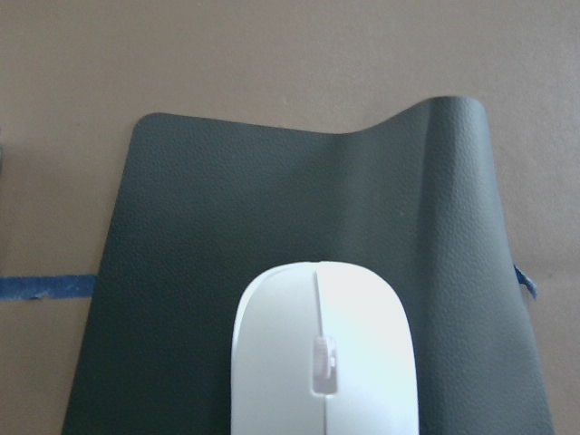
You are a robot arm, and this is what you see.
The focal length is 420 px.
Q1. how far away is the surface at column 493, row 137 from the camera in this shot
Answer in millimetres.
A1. 212

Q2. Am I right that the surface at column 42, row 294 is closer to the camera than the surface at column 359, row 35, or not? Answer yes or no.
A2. Yes.

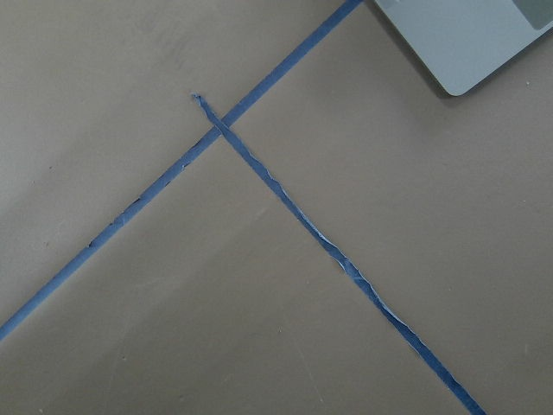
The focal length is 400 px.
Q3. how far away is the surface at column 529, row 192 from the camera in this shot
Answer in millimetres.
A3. 335

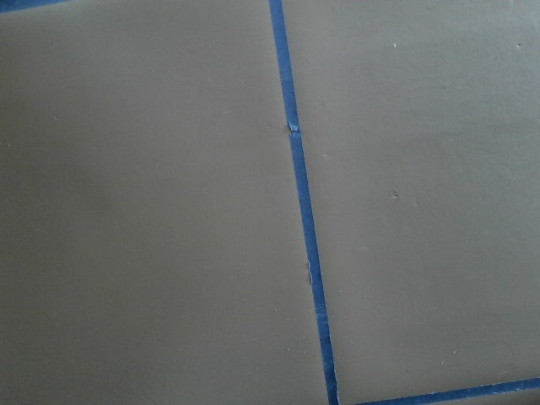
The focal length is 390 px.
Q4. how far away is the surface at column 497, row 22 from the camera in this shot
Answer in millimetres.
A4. 314

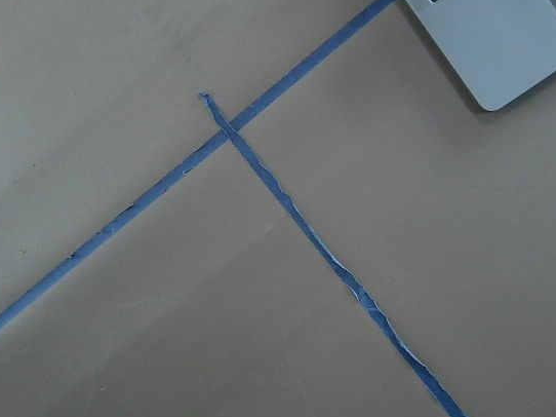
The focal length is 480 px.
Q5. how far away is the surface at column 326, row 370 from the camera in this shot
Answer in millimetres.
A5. 368

